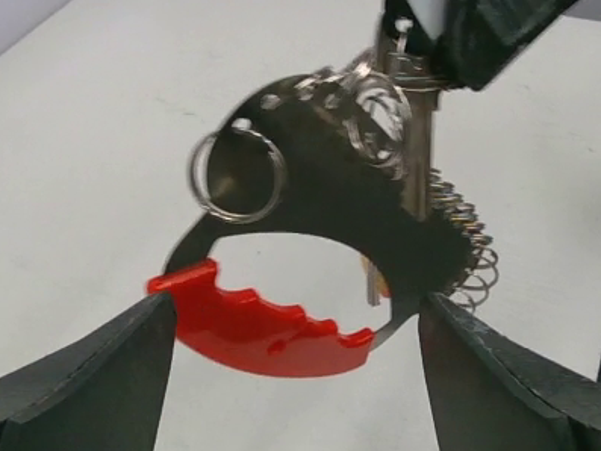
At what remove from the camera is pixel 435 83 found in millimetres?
144

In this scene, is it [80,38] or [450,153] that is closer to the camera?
[450,153]

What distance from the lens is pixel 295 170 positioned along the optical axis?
0.493 ft

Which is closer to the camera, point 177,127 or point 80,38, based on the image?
point 177,127

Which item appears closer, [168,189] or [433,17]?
[433,17]

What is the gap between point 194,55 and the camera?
662mm

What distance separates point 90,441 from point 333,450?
301 mm

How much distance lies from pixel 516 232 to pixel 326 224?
34.7 cm

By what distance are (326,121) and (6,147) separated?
1.755ft

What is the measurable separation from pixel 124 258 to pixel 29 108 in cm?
25.5

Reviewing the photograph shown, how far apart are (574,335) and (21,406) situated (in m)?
0.40

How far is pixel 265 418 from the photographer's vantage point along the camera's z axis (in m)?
0.38

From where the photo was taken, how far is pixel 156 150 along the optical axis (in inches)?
22.22

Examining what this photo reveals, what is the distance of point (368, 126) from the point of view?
147 mm

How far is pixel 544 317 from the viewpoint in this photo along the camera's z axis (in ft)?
1.36

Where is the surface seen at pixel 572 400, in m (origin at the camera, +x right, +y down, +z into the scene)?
(0.037, 0.024, 0.080)

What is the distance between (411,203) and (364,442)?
25.3 cm

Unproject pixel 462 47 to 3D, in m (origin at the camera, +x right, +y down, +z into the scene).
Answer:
(0.037, -0.041, 0.137)

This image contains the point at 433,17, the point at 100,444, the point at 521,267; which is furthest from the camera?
the point at 521,267

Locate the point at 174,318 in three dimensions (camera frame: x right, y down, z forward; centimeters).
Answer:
(-3.1, 2.3, 14.6)

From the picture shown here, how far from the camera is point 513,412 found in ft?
0.28

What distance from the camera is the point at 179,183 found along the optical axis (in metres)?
0.53

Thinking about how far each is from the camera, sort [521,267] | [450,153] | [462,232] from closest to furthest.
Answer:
[462,232]
[521,267]
[450,153]
